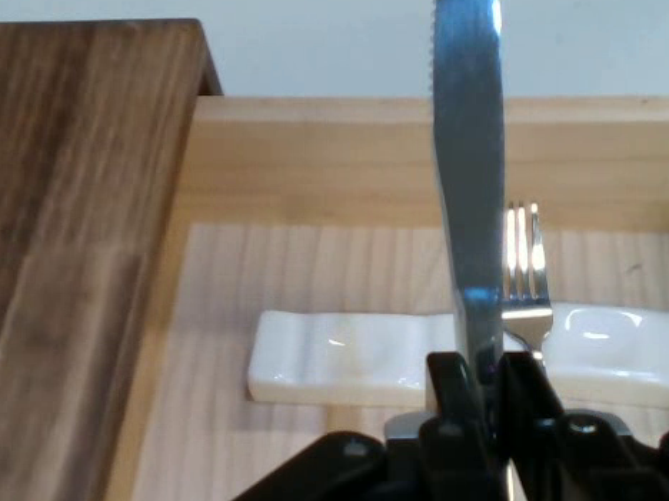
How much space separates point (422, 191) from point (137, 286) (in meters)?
0.170

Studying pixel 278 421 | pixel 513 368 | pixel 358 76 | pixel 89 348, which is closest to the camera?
pixel 513 368

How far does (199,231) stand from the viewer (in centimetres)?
48.8

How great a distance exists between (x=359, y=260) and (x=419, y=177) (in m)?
0.060

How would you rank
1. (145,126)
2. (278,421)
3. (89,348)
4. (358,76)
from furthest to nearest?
1. (358,76)
2. (278,421)
3. (145,126)
4. (89,348)

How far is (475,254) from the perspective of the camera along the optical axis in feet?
0.573

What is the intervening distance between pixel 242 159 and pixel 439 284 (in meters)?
0.122

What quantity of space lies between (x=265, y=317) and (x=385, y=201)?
0.291 ft

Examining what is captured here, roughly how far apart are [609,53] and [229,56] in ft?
0.814

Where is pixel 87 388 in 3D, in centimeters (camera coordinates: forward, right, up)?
(31.3, -8.9, -5.0)

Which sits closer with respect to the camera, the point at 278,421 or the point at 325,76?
the point at 278,421

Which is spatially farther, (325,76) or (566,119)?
(325,76)

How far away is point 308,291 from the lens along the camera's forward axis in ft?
1.509

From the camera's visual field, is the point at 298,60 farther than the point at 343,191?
Yes

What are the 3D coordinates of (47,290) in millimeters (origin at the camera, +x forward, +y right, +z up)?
(338, -112, -16)

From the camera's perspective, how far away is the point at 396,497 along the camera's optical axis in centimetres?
13.2

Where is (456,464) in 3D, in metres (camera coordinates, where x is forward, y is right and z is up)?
(0.125, 0.018, -0.031)

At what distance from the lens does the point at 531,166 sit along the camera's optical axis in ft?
1.374

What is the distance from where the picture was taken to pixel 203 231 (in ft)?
1.600

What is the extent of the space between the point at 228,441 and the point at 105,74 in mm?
184

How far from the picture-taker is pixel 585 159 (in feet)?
1.348

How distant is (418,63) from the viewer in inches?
22.27

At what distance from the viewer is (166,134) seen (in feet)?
1.238
